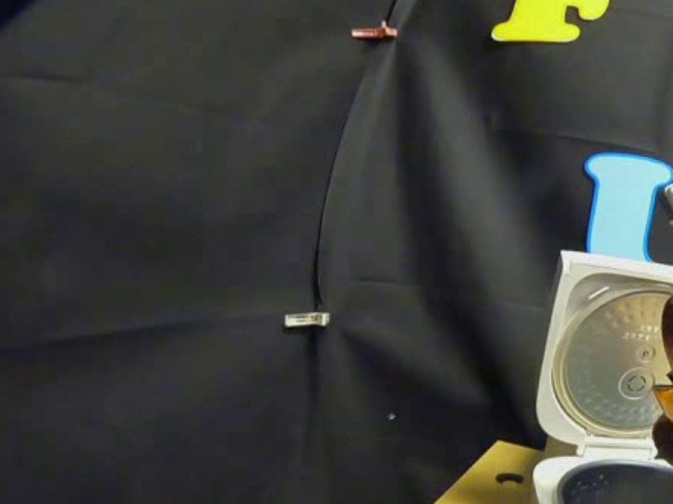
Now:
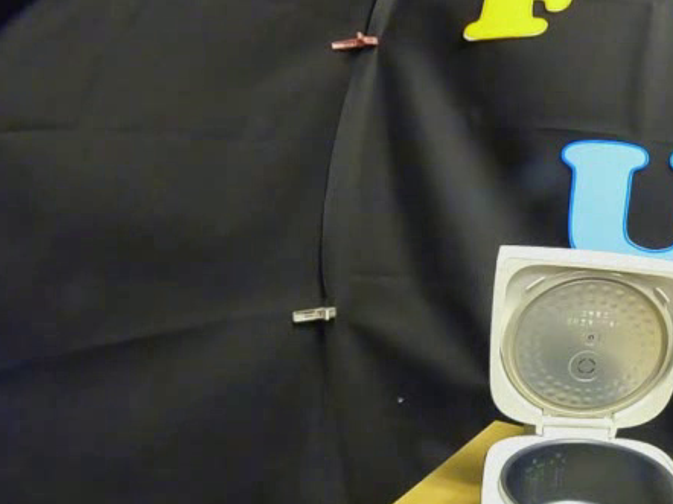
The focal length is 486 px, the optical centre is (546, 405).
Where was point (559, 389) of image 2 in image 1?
[606, 407]
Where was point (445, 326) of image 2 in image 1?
[447, 339]
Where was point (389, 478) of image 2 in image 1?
[378, 501]
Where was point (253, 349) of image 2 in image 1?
[242, 353]
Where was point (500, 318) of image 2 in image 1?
[557, 329]
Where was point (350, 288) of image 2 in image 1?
[347, 293]
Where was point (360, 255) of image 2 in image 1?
[360, 258]
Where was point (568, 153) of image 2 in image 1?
[592, 164]
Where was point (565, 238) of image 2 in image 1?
[583, 251]
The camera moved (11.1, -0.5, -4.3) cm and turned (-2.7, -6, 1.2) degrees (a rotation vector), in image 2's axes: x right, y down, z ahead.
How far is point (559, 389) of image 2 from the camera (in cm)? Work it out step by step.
Same point in image 1: (606, 407)
Lens distortion: small
Without the rotation = (606, 407) rotated by (2.7, 6, -1.2) degrees = (658, 382)
Shift in x = 658 - 559 = 99 px
Pixels from centre = 658 - 546 = 112 px
Depth = (focal length × move right - pixels from centre × move ahead) / shift = (486 × 11.1 - 112 × (-4.3)) / 99 = (5394.6 - (-481.6)) / 99 = 5876.2 / 99 = 59.4 cm
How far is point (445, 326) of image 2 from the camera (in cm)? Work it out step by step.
Same point in image 1: (447, 339)
Lens distortion: too large to triangulate
Estimated depth ≈ 98.7 cm
